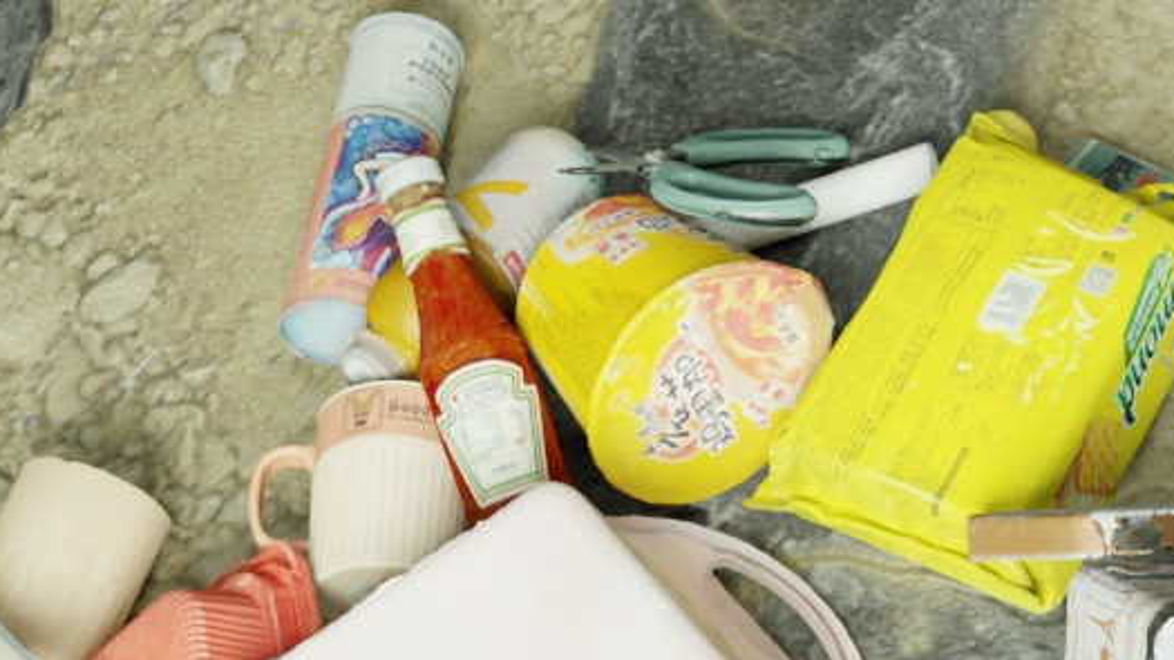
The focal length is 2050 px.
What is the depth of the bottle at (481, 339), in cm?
102.9
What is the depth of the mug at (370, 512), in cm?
104.5
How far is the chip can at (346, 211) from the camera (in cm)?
119.1
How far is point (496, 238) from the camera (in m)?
1.081
